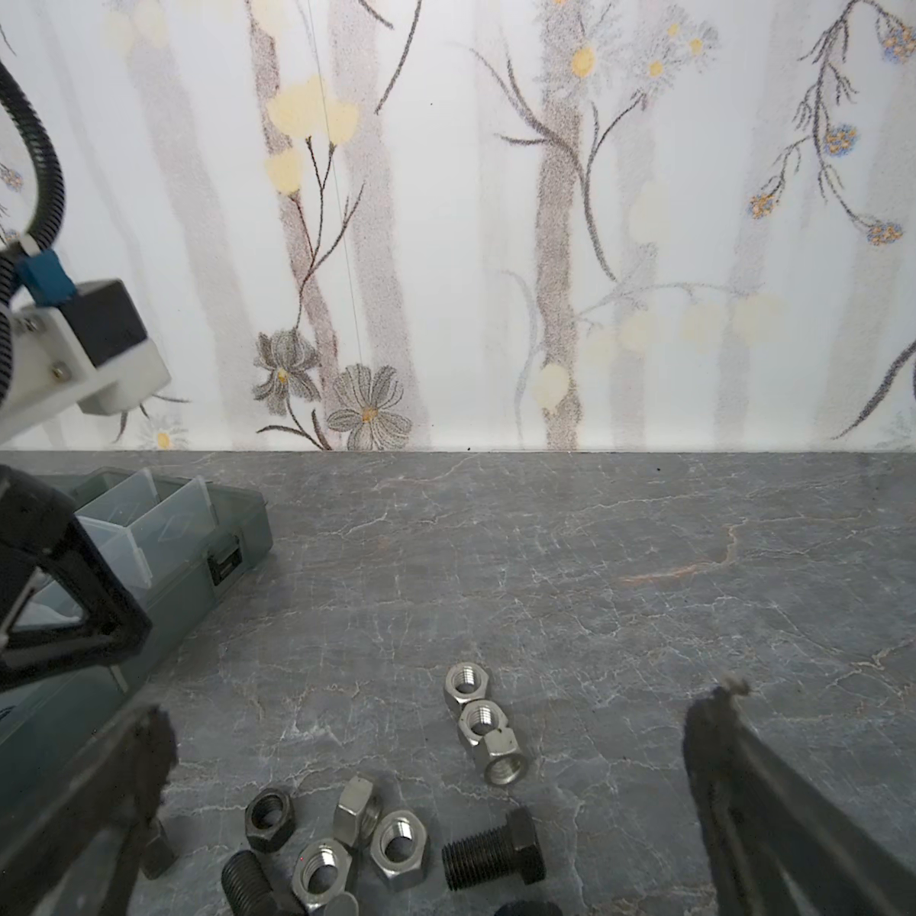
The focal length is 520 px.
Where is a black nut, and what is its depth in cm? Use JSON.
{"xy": [272, 809], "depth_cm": 25.8}
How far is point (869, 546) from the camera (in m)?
0.358
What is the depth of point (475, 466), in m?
0.526
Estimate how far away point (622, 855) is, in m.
0.222
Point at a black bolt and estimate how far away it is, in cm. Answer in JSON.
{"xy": [501, 850], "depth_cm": 21.5}
